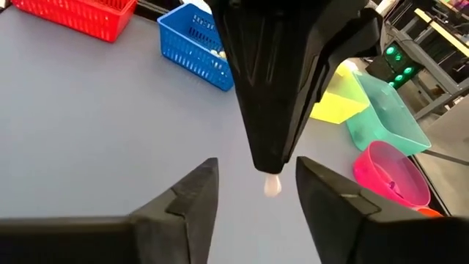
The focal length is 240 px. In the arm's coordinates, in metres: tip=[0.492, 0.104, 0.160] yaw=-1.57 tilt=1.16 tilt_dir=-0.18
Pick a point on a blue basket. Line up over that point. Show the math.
Blue basket: pixel (183, 44)
Going straight down, the gripper lands at: (256, 170)
Error right in the image ≈ -0.051 m
Error up in the image ≈ 0.278 m
Image right, in the arm's axes = (cos(yaw), sin(yaw)) = (cos(-1.57), sin(-1.57)) = (0.001, -1.000)
Image up, in the arm's axes = (-sin(yaw), cos(yaw)) = (1.000, 0.001)
Move = error right × image right + error up × image up = -0.051 × (0.001, -1.000) + 0.278 × (1.000, 0.001) = (0.278, 0.051) m
Goal = tip + move = (0.492, 0.104) + (0.278, 0.051) = (0.770, 0.155) m
Length of the move = √(0.278² + 0.051²) = 0.283 m
Lined up before moving (within 0.02 m)? 0.283 ≥ 0.02, so no
